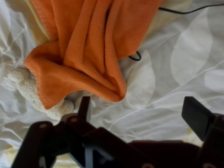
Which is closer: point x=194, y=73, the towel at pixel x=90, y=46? towel at pixel x=90, y=46
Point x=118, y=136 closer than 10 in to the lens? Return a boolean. False
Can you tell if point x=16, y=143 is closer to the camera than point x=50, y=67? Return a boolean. False
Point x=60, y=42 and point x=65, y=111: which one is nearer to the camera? point x=60, y=42
